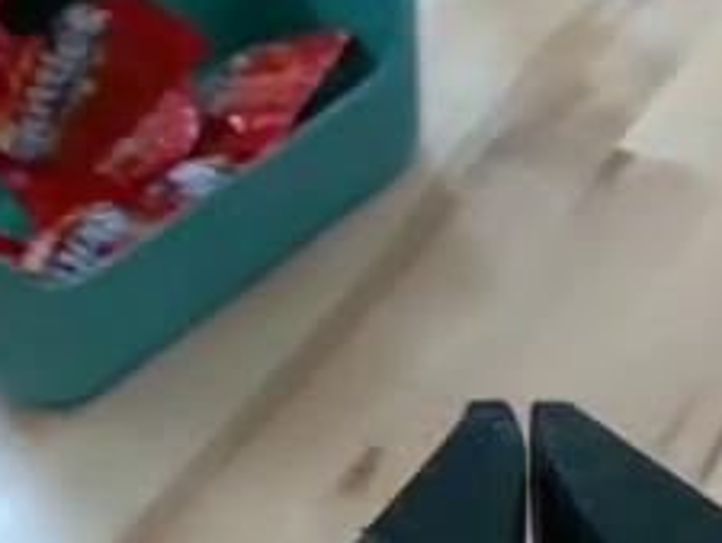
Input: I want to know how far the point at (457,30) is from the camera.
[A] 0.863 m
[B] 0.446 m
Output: B
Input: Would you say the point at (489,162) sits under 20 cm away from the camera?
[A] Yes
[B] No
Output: B
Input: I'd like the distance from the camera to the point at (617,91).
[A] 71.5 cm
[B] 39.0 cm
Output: B
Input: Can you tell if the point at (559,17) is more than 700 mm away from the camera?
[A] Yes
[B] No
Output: B
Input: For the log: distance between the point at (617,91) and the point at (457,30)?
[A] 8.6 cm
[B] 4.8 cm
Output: A
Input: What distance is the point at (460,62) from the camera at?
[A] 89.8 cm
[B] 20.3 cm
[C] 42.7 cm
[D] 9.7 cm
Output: C
